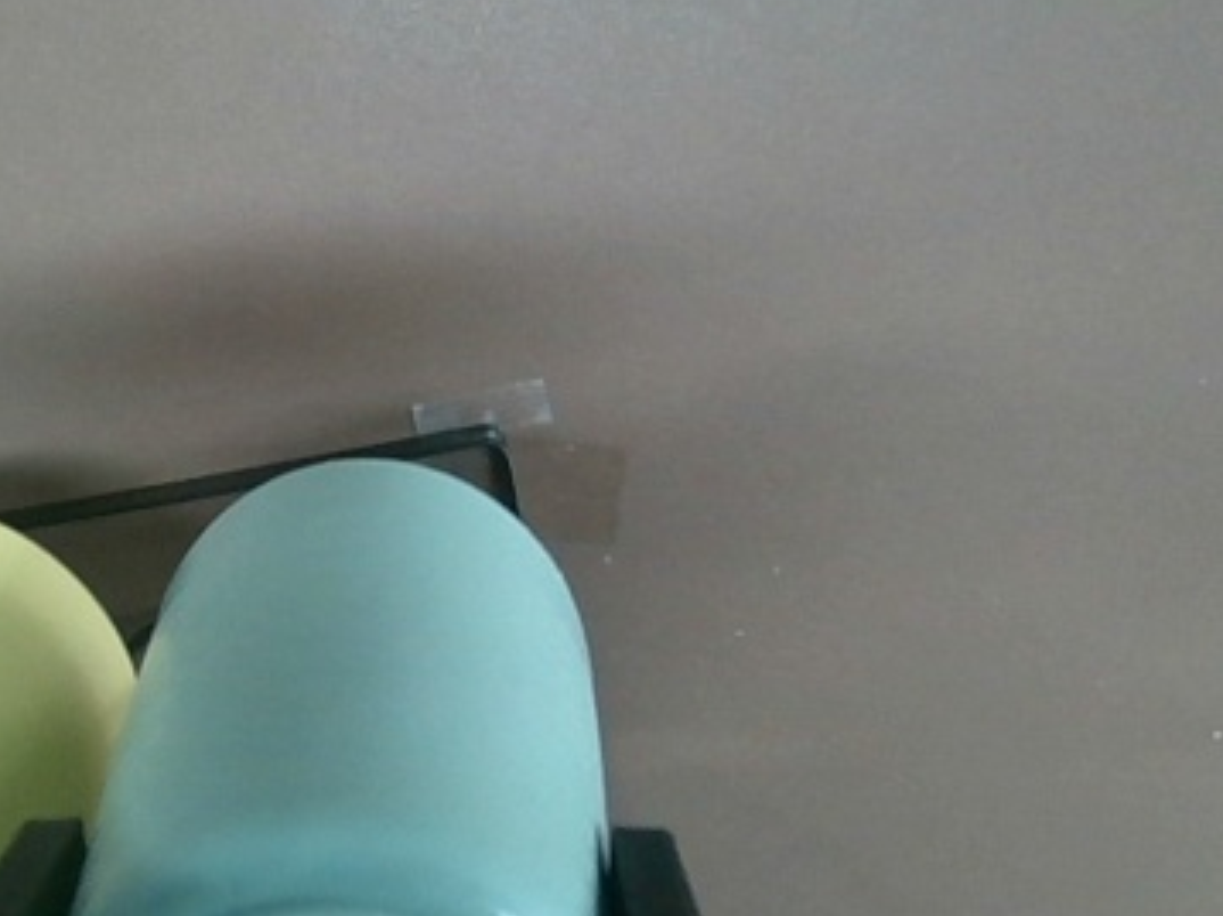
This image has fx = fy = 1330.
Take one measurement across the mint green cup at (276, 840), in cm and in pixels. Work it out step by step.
Actual size ≈ 5.8 cm
Edge pixels: (87, 840), (609, 840)
Size in pixels = 609 − 87 = 522 px
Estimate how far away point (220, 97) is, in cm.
28.3
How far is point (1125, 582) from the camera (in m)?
0.310
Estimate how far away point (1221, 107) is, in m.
0.285
